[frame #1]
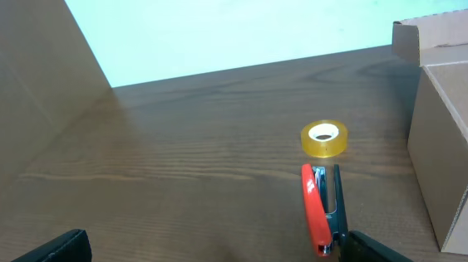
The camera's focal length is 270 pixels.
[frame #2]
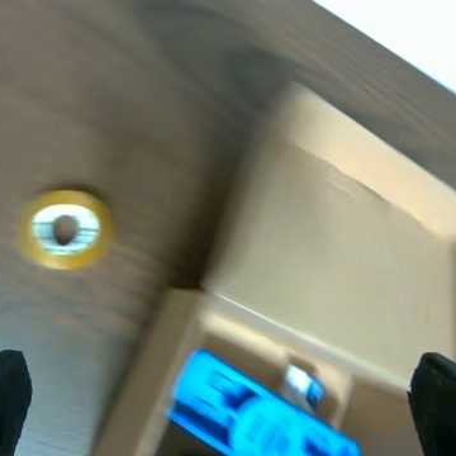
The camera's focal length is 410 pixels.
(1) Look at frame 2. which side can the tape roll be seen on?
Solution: Left
